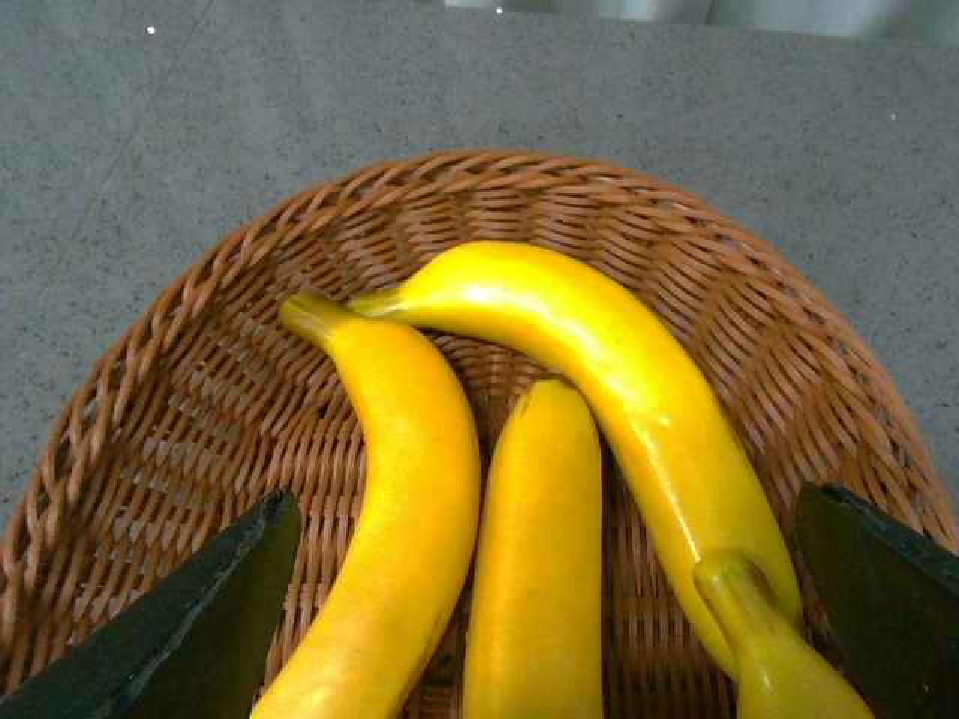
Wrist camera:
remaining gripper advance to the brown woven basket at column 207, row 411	9.7 cm.
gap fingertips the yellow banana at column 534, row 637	8.3 cm.
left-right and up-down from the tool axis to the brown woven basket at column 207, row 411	Left by 10.4 cm, then down by 4.8 cm.
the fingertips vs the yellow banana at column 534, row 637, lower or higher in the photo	Higher.
